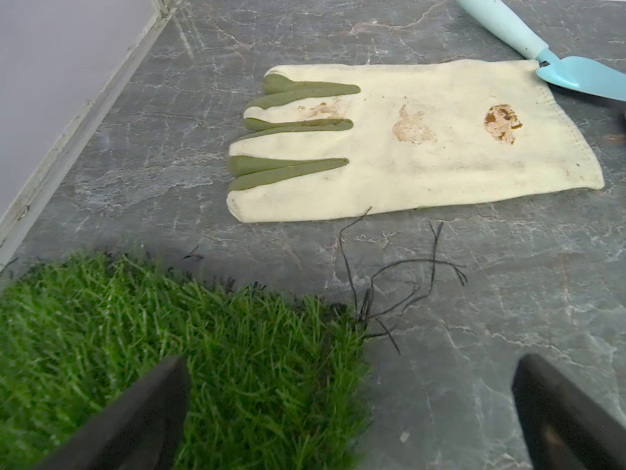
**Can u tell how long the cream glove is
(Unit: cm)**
25.7 cm

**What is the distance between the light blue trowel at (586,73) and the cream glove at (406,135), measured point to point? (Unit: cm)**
17.5 cm

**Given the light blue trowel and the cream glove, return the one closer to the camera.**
The cream glove

